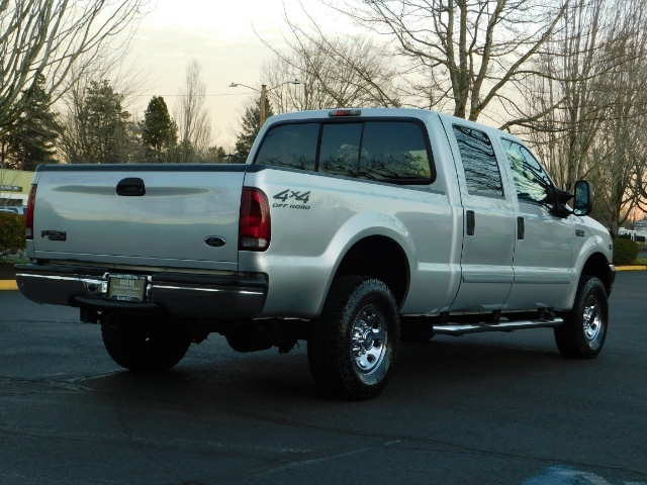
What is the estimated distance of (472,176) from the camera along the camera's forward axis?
315 inches

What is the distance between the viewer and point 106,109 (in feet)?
148

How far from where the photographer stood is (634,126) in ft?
122

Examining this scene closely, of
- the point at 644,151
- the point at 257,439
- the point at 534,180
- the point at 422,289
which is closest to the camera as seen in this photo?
the point at 257,439

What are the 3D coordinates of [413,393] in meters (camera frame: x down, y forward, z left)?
(1.09, 7.23, -0.65)

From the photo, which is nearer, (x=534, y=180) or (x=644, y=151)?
(x=534, y=180)

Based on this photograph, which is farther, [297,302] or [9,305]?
[9,305]

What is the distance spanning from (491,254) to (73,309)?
674 cm

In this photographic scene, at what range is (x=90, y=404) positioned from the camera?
6.29 m

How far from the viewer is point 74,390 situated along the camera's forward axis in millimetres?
6789

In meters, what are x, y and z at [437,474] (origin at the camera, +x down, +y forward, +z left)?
(1.12, 4.84, -0.55)

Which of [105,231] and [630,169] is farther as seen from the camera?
[630,169]

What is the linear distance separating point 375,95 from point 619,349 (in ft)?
49.4

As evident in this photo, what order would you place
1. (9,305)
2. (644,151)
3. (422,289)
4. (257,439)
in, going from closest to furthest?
(257,439), (422,289), (9,305), (644,151)

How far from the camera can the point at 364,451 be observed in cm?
528

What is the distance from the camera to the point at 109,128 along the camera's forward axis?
48.4 m

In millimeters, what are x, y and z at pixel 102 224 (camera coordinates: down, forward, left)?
(-113, 6418, 1413)

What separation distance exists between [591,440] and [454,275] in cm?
209

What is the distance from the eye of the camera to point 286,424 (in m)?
5.88

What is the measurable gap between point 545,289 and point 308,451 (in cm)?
425

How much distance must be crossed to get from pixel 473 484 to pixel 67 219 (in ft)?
10.9

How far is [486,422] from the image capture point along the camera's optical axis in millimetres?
6180

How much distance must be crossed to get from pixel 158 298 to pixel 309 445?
4.49ft
